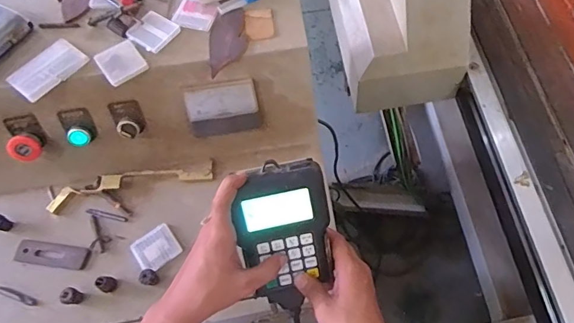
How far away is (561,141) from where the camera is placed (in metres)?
0.87

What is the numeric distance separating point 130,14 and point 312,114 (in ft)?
0.98

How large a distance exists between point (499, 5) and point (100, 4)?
910 millimetres

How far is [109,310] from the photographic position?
2.150 ft

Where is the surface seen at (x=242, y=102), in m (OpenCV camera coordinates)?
(-0.062, -0.089, 0.652)

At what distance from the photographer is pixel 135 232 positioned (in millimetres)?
688

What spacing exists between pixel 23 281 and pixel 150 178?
0.21 metres

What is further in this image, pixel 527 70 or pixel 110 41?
pixel 527 70

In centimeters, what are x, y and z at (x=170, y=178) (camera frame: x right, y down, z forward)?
(-17.3, 2.3, 70.4)

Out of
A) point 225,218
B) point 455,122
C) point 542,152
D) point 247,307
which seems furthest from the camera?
point 455,122

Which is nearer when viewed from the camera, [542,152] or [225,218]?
[225,218]

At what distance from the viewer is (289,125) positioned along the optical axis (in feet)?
2.28

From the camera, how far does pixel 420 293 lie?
4.961ft

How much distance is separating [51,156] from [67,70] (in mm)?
153

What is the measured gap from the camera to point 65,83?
0.63m

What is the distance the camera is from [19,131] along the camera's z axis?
2.209 feet

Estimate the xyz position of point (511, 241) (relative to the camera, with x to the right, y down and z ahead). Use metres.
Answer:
(0.488, 0.172, 0.903)

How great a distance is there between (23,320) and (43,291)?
39 mm

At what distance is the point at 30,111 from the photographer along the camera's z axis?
0.65m

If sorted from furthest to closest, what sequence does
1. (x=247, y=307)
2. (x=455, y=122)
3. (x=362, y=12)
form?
(x=455, y=122)
(x=362, y=12)
(x=247, y=307)

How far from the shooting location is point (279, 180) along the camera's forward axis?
47.2cm

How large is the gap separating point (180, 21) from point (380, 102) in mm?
528
